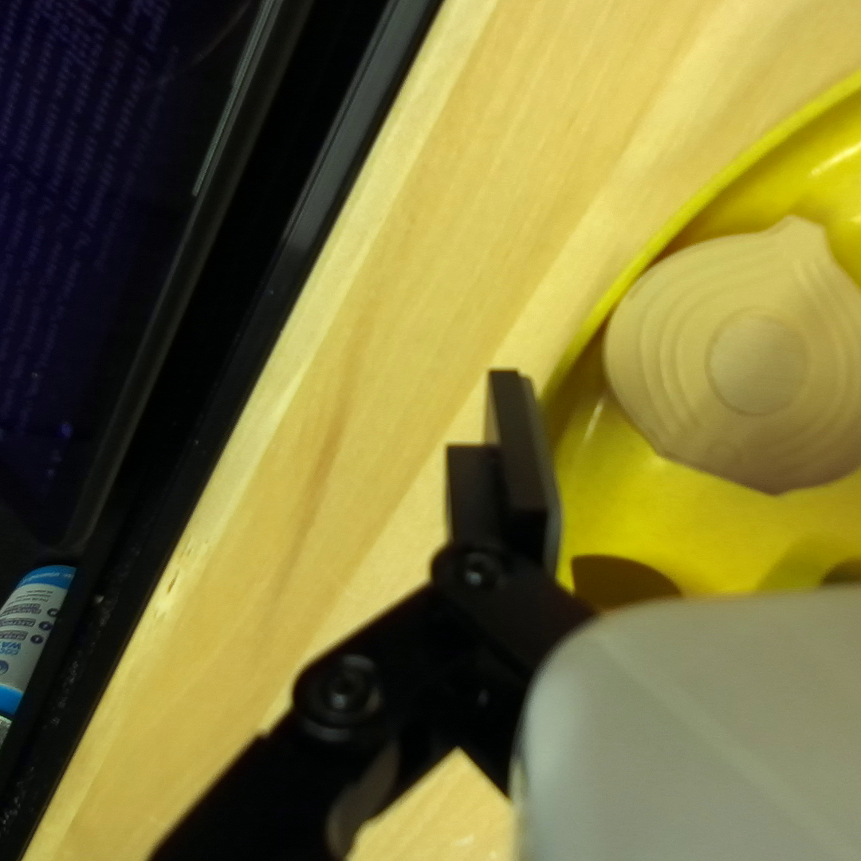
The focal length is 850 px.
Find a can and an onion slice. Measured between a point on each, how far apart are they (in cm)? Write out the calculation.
Can: at (6, 669), depth ≈ 44.2 cm
Onion slice: at (755, 359), depth ≈ 16.9 cm
Difference in the image plane ≈ 31.6 cm
Depth difference = 44.2 - 16.9 = 27.3 cm
Distance = √(difference in the image plane² + depth difference²) = √(31.6² + 27.3²) = 41.8 cm
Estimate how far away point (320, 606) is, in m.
0.23
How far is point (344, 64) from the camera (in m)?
0.16
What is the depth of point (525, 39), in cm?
15.7
